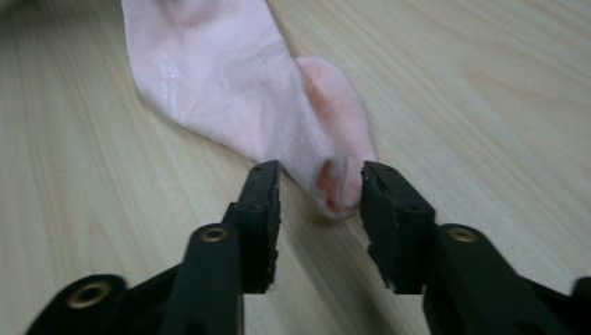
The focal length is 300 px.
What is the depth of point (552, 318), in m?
0.047
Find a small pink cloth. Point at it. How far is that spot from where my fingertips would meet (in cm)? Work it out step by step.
Where the fingertips would meet: at (318, 185), depth ~ 11.2 cm
Small pink cloth: at (272, 105), depth ~ 11.0 cm
Ahead = object depth - fingertip depth = 11.0 - 11.2 = -0.2 cm
Right of the fingertips ~ -1.7 cm
Down from the fingertips ~ -2.9 cm
Distance = sqrt(ahead**2 + right**2 + down**2) = sqrt((-0.2)**2 + (-1.7)**2 + (-2.9)**2) = 3.4 cm
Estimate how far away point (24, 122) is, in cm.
16.9
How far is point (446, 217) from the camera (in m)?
0.114
